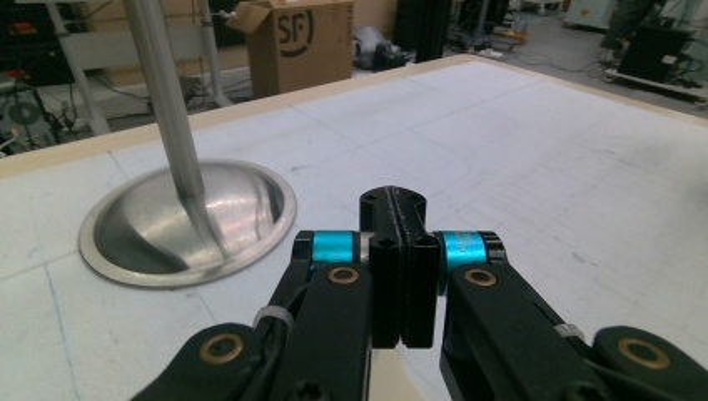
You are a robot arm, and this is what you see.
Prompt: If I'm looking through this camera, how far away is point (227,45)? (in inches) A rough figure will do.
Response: 99in.

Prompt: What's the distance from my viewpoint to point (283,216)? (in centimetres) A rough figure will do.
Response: 27cm.

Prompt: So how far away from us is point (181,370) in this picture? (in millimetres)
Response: 50mm.

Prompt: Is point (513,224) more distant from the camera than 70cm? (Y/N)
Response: N.

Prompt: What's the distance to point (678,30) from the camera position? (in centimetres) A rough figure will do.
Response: 243cm.

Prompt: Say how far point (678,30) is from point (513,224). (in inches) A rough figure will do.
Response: 126in.

